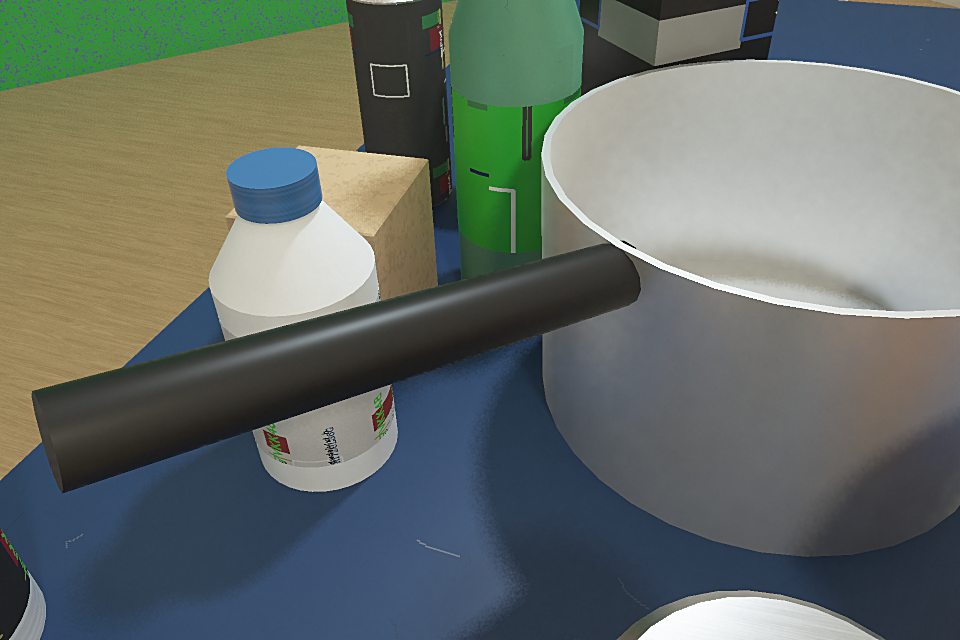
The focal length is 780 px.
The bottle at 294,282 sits 262 millimetres from the camera.
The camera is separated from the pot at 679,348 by 250 millimetres.
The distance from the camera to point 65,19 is 2546 millimetres.
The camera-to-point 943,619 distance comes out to 268 millimetres.
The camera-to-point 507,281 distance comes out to 220 millimetres.
